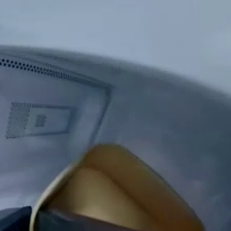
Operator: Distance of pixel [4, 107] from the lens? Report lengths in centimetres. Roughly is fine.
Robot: Maybe 15 cm.
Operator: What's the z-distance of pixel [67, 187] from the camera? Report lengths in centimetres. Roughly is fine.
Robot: It's roughly 13 cm from the lens.
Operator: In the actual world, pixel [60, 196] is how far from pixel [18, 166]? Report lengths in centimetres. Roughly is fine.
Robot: My estimate is 12 cm.
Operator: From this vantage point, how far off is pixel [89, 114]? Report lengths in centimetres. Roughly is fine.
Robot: It's 30 cm away.
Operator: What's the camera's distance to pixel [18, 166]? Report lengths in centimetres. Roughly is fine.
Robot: Maybe 19 cm.
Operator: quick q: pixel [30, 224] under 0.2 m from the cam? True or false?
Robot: true
